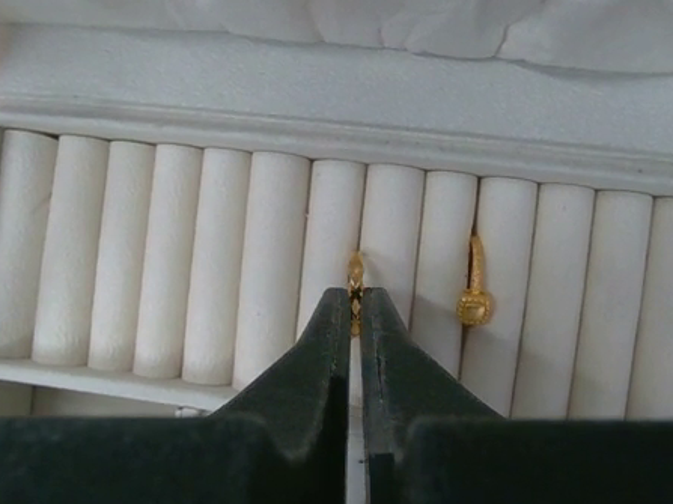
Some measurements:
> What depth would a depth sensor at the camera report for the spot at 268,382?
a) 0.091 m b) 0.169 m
a
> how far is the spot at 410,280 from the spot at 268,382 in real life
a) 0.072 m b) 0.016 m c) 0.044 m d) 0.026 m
a
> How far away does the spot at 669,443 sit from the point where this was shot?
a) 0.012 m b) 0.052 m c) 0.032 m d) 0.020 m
c
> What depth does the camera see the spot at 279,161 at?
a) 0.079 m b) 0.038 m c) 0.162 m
c
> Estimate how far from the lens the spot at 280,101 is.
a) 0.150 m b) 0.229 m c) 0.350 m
a
